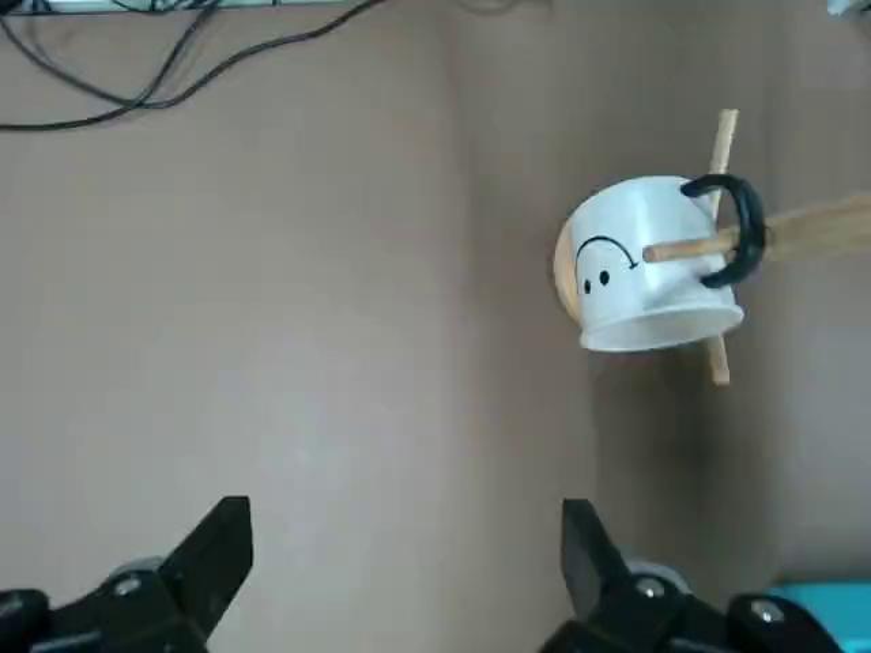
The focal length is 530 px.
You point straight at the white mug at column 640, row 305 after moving 11.8 centimetres to the right and 4.9 centimetres up.
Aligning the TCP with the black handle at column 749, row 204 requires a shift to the right.
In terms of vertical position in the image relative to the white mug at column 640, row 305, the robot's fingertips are further down.
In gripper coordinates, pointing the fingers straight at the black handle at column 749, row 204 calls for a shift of 16.7 centimetres to the right and 10.2 centimetres up.
